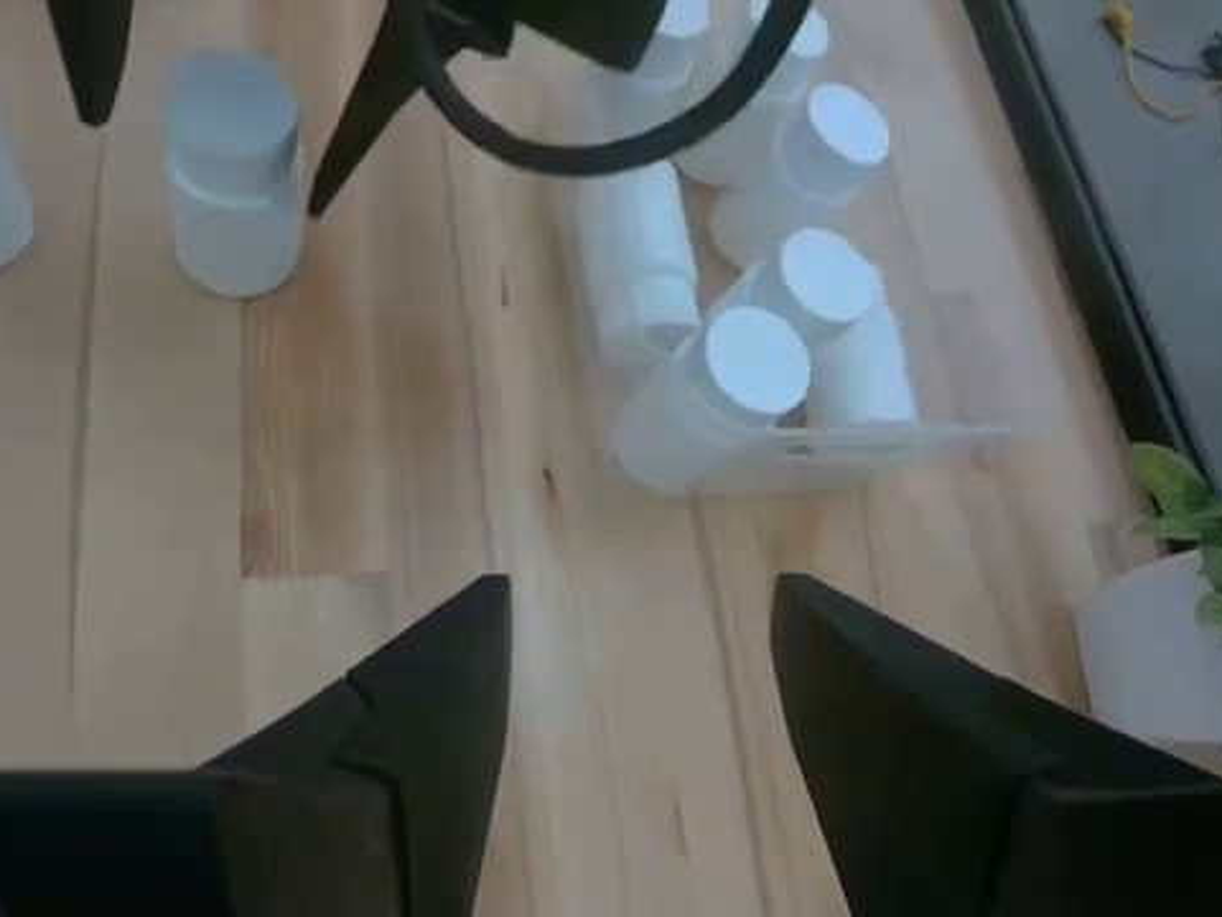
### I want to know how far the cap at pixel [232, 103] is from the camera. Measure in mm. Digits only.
223

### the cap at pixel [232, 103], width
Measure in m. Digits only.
0.032

